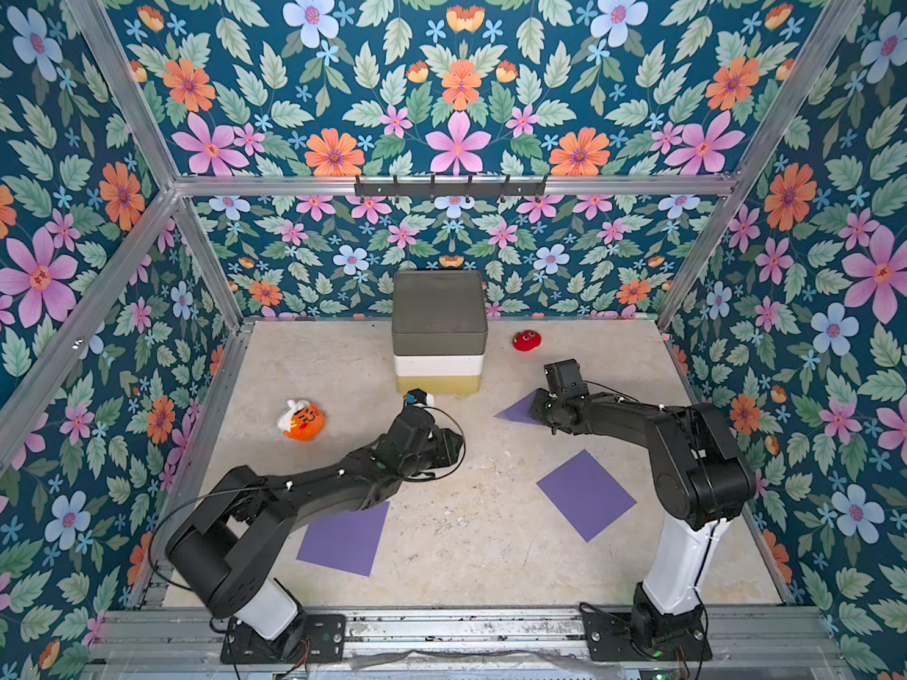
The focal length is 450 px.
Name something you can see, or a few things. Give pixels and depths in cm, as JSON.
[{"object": "small red toy", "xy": [525, 341], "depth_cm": 113.8}]
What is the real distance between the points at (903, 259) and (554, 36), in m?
0.625
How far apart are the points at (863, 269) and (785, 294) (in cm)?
15.3
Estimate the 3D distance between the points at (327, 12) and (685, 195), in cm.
80.4
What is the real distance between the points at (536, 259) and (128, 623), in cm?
112.1
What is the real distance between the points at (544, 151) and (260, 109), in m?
0.558
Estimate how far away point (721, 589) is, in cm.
81.2
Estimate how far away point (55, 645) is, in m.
0.682
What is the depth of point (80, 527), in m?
0.739
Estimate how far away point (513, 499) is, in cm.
91.0
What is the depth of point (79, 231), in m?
0.728
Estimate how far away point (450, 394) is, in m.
1.070
